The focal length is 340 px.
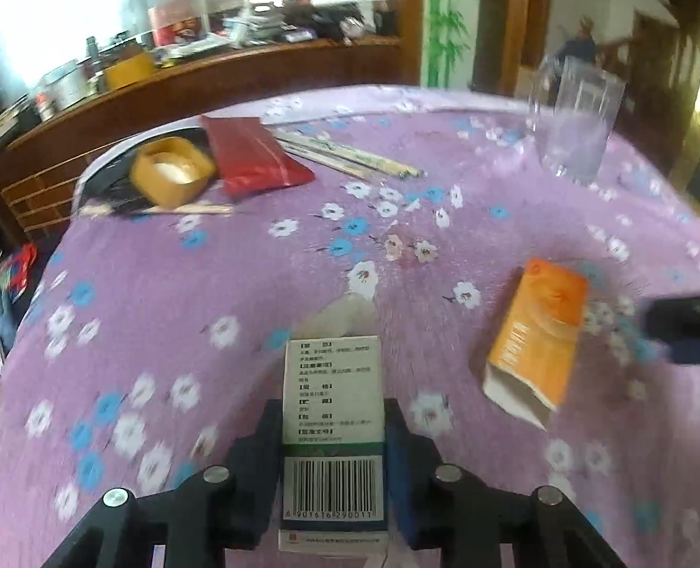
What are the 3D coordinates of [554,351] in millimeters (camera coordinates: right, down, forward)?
(113, 34, 161)

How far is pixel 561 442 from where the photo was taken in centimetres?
14.8

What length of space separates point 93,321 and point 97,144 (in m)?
0.607

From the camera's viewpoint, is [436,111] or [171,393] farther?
[436,111]

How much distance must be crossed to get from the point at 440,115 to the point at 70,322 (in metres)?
0.521

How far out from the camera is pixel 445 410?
0.165m

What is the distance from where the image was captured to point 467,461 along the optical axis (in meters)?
0.146

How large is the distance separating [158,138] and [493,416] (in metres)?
0.421

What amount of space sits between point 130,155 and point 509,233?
0.393 meters

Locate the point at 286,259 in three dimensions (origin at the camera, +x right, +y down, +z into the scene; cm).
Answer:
(-4.5, -1.8, 24.0)

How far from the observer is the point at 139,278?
23.1 centimetres

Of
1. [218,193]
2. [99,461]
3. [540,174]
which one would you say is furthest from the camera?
[540,174]

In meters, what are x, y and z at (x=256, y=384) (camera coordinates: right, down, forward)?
(-0.050, 0.054, 0.175)

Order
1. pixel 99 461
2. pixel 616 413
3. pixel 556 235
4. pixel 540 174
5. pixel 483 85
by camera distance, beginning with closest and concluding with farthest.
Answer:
1. pixel 99 461
2. pixel 616 413
3. pixel 556 235
4. pixel 540 174
5. pixel 483 85

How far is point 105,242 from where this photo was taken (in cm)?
26.0

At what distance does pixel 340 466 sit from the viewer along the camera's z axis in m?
0.094

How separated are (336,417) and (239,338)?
0.110 meters

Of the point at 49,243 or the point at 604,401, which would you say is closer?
the point at 604,401

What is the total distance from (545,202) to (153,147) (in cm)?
38.6

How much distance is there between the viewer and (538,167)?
359 mm

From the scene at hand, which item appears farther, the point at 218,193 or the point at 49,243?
the point at 49,243

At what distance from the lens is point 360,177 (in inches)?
12.46

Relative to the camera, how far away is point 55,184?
1.932 ft
